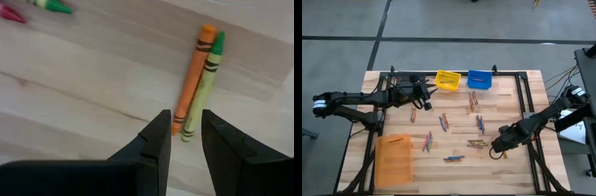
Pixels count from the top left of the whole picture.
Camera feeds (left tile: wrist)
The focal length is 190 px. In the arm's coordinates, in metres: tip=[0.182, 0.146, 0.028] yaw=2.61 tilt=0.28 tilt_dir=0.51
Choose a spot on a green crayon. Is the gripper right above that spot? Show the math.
Green crayon: at (203, 84)
Spot straight below the gripper: (195, 87)
Error right in the image ≈ 0.006 m
Error up in the image ≈ 0.004 m
Image right, in the arm's axes = (cos(yaw), sin(yaw)) = (cos(2.61), sin(2.61)) = (-0.862, 0.507)
Image up, in the arm's axes = (-sin(yaw), cos(yaw)) = (-0.507, -0.862)
Move = error right × image right + error up × image up = 0.006 × (-0.862, 0.507) + 0.004 × (-0.507, -0.862) = (-0.007, 0.000) m
Goal = tip + move = (0.182, 0.146) + (-0.007, 0.000) = (0.175, 0.146) m
Distance to move = √((-0.007)² + 0.000²) = 0.007 m
Lined up (within 0.02 m)? 0.007 < 0.02, so yes
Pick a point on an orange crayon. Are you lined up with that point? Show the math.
Orange crayon: at (191, 77)
Spot straight below the gripper: (195, 87)
Error right in the image ≈ -0.003 m
Error up in the image ≈ 0.007 m
Image right, in the arm's axes = (cos(yaw), sin(yaw)) = (cos(2.61), sin(2.61)) = (-0.862, 0.507)
Image up, in the arm's axes = (-sin(yaw), cos(yaw)) = (-0.507, -0.862)
Move = error right × image right + error up × image up = -0.003 × (-0.862, 0.507) + 0.007 × (-0.507, -0.862) = (-0.001, -0.008) m
Goal = tip + move = (0.182, 0.146) + (-0.001, -0.008) = (0.181, 0.138) m
Distance to move = √((-0.001)² + (-0.008)²) = 0.008 m
Lined up (within 0.02 m)? 0.008 < 0.02, so yes
